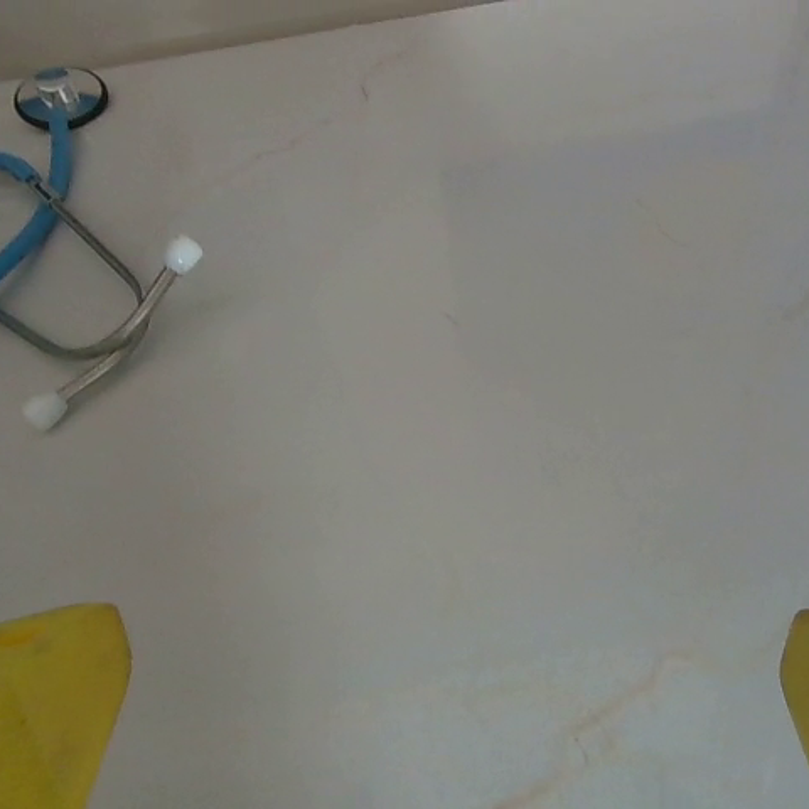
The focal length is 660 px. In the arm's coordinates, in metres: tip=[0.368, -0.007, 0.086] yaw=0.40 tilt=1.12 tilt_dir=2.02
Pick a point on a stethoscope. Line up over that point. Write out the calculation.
Stethoscope: at (29, 253)
Where the gripper would land: (483, 742)
Offset right in the image ~ -0.189 m
Offset up in the image ~ 0.189 m
Image right, in the arm's axes = (cos(yaw), sin(yaw)) = (cos(0.40), sin(0.40)) = (0.921, 0.389)
Image up, in the arm's axes = (-sin(yaw), cos(yaw)) = (-0.389, 0.921)
Move = offset right * image right + offset up * image up = -0.189 * (0.921, 0.389) + 0.189 * (-0.389, 0.921) = (-0.248, 0.101) m
Goal = tip + move = (0.368, -0.007) + (-0.248, 0.101) = (0.120, 0.094) m
Length of the move = sqrt((-0.248)**2 + 0.101**2) = 0.268 m
Already lined up (within 0.02 m)? 0.268 >= 0.02, so no
